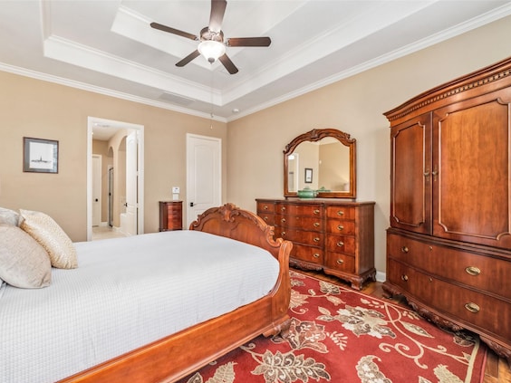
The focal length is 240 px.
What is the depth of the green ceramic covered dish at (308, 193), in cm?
373.2
